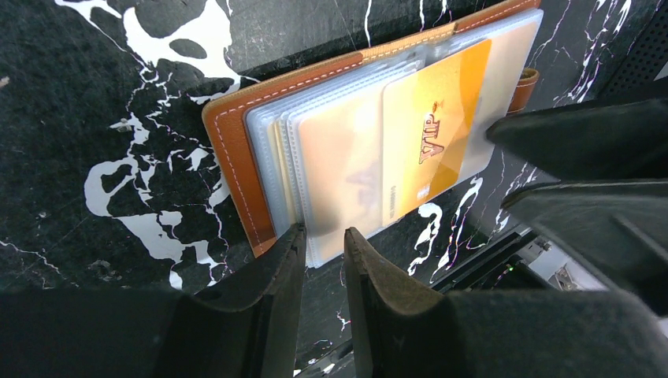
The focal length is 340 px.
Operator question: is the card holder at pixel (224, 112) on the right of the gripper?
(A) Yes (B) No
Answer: B
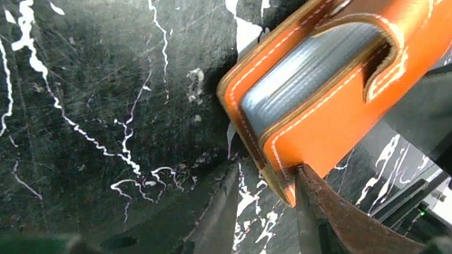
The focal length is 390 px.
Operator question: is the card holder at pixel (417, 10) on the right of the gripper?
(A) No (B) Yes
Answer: B
